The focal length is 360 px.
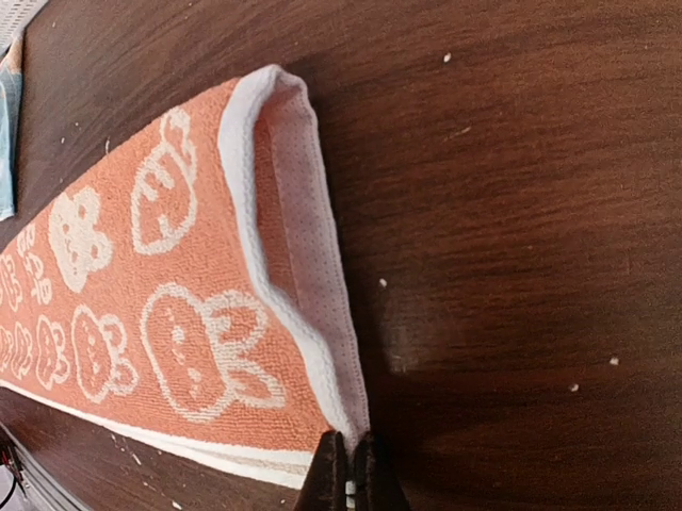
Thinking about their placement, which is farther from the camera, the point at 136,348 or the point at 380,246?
the point at 136,348

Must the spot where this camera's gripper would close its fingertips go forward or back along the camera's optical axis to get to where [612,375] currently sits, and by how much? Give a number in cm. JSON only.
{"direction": "back", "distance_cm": 2.5}

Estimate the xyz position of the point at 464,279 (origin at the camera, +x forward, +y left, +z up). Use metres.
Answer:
(0.082, -0.028, -0.006)

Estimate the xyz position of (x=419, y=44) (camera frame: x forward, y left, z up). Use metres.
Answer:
(0.083, -0.019, 0.055)

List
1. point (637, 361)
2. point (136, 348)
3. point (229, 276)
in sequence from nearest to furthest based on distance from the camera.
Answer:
point (637, 361)
point (229, 276)
point (136, 348)

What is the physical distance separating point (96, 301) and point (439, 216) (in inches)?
5.89

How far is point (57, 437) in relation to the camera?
201mm

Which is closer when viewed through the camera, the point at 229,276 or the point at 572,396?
the point at 572,396

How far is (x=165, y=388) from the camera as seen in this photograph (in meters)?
0.12

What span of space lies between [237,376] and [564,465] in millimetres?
98

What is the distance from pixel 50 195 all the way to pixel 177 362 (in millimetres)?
159

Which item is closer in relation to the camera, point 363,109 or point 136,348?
point 363,109

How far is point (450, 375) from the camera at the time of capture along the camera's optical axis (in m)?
0.08

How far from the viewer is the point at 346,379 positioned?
0.293 ft

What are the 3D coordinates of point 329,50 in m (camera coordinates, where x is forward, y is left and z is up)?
(0.094, 0.005, 0.059)

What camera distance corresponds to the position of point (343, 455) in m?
0.08

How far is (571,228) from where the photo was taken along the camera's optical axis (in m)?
0.07

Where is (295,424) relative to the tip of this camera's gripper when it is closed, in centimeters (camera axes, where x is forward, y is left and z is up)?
(0.4, 1.6, 0.5)

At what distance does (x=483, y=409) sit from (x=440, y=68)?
87mm

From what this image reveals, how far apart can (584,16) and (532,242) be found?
0.06m

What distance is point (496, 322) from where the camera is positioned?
0.08 metres

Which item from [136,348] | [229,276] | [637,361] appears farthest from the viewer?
[136,348]

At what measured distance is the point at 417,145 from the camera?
85 millimetres

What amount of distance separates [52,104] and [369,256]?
0.815 feet

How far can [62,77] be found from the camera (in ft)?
0.57

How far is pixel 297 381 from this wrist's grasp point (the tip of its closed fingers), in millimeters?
25

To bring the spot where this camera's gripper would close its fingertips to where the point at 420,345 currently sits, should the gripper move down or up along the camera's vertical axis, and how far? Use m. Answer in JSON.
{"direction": "up", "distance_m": 0.032}
